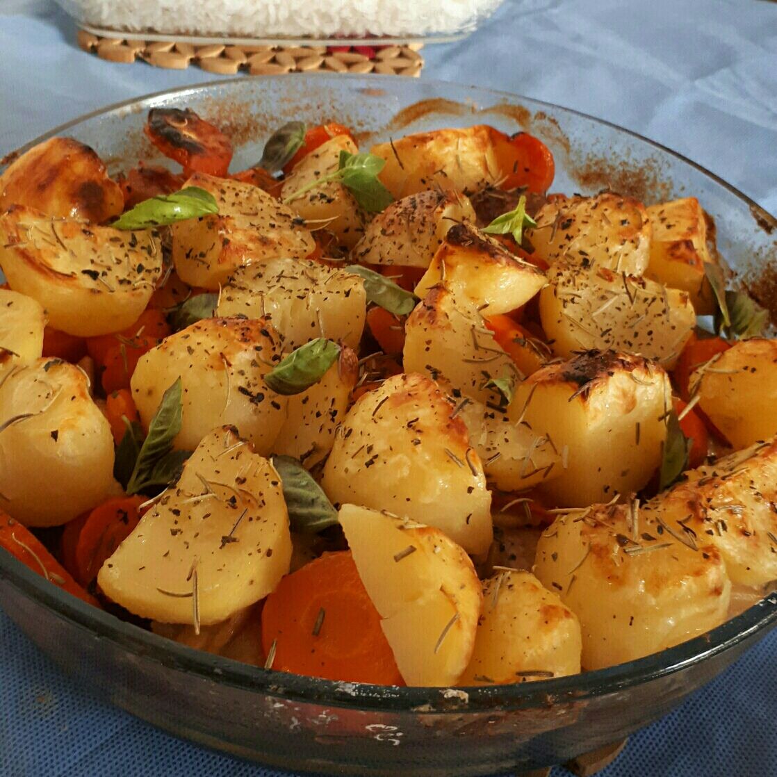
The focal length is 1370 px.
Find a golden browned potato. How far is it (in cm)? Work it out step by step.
Pixel: (206, 540)
Edges: (140, 616), (270, 464)
Size in the image = sqrt((270 - 140)^2 + (616 - 464)^2) = 200 px
True size ≈ 5.3 cm
Depth = focal length * true size / size in the image = 1370 * 5.3 / 200 = 36.3 cm
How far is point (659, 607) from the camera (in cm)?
36.6
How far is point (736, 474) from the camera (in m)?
0.399
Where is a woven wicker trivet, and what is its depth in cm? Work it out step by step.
Pixel: (258, 58)
Edges: (78, 44), (421, 62)
Size in the image = sqrt((421 - 78)^2 + (62 - 44)^2) = 343 px
True size ≈ 19.6 cm
Depth = focal length * true size / size in the image = 1370 * 19.6 / 343 = 78.3 cm
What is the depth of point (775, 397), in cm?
43.6
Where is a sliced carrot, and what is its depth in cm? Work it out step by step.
Pixel: (327, 625)
Edges: (282, 580), (399, 684)
Size in the image = sqrt((399 - 282)^2 + (684 - 580)^2) = 157 px
True size ≈ 4.2 cm
Depth = focal length * true size / size in the image = 1370 * 4.2 / 157 = 36.6 cm
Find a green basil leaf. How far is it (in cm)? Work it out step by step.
Pixel: (158, 436)
Edges: (133, 493), (179, 377)
Size in the image = sqrt((179 - 133)^2 + (493 - 377)^2) = 125 px
True size ≈ 3.7 cm
Depth = focal length * true size / size in the image = 1370 * 3.7 / 125 = 40.6 cm
